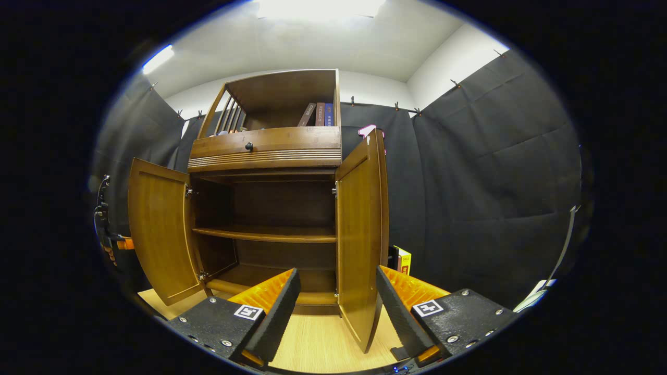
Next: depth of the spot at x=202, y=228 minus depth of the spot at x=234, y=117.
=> -28.5 centimeters
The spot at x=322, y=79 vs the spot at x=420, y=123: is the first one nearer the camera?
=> yep
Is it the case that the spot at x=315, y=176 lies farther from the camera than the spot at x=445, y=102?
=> nope
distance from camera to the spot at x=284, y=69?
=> 182.0 centimeters
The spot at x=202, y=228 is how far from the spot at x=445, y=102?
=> 162.6 centimeters
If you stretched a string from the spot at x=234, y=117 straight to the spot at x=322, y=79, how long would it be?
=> 55.2 centimeters
